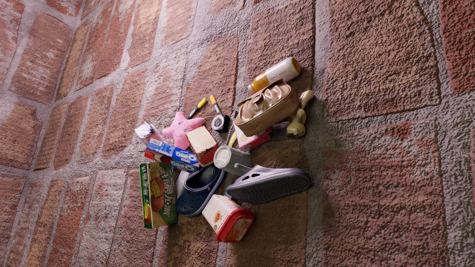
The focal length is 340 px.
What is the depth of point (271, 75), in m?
1.108
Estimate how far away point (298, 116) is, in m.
0.996
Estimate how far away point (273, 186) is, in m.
0.969
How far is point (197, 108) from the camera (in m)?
1.406
